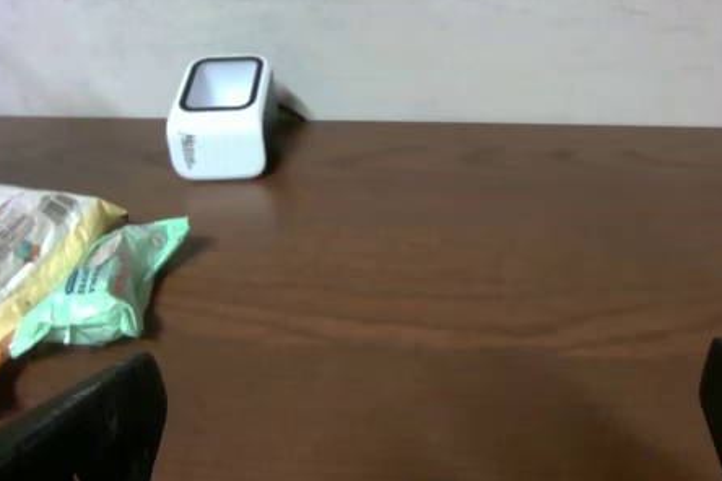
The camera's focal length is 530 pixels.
Hooking the green packet at column 93, row 309 and towing it rightward across the picture would take it which way, away from the centre or toward the centre?
Answer: toward the centre
If the green packet at column 93, row 309 gets picked up only if it is not farther from the camera than the white barcode scanner, does the green packet at column 93, row 309 get picked up?
Answer: yes
Suppose the green packet at column 93, row 309 and the white barcode scanner swapped spots. In the image, which side of the green packet at column 93, row 309 would the white barcode scanner then be on: right or left?
Answer: left
If this photo were mirrored left to right, would the part of the yellow snack bag at column 2, row 238 end up on the right half?
Answer: yes
If you cut the picture in two and binned the half with the white barcode scanner, which half, left or right, did you bin?
Answer: left
With two side-by-side cameras at this spot, which would have the bigger pixel offset between views: the green packet at column 93, row 309 or the white barcode scanner?
Answer: the green packet
